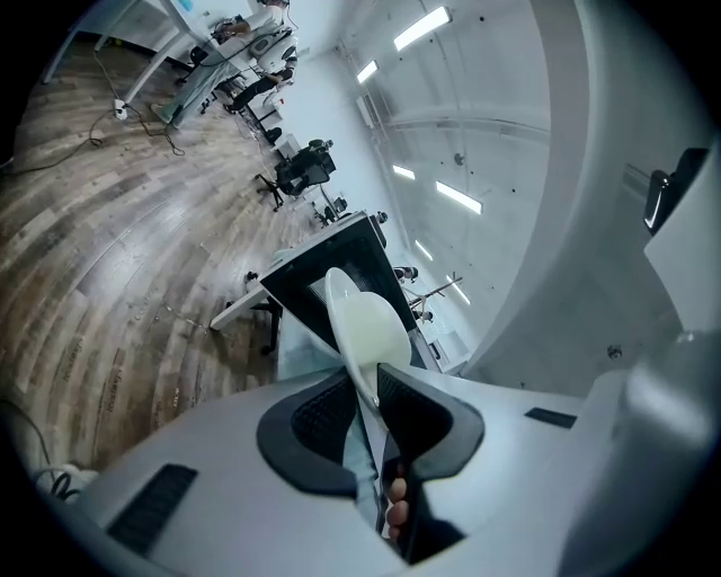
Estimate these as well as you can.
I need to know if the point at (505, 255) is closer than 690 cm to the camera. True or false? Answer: True
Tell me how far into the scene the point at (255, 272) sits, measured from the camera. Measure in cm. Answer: 142.7 cm
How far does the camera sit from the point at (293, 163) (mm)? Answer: 2051 mm
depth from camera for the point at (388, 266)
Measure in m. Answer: 0.348 m
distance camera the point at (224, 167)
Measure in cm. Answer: 147.7 cm
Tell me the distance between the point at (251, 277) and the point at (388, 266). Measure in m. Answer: 1.403 m
